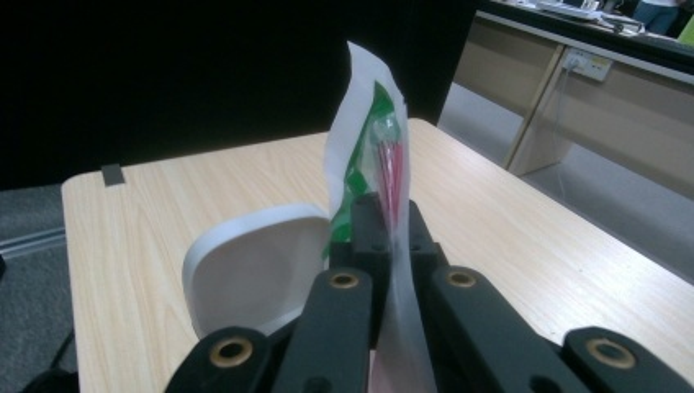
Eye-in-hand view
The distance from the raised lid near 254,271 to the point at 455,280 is eleven centimetres.
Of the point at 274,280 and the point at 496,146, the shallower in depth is the point at 274,280.
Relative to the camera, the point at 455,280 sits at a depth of seven centimetres.
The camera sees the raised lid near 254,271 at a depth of sixteen centimetres.
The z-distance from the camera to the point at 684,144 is one hundred twenty-seven centimetres.
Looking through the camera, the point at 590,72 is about one hundred thirty-nine centimetres away.
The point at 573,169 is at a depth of one hundred ninety-five centimetres.
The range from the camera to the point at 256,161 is fifty-one centimetres.
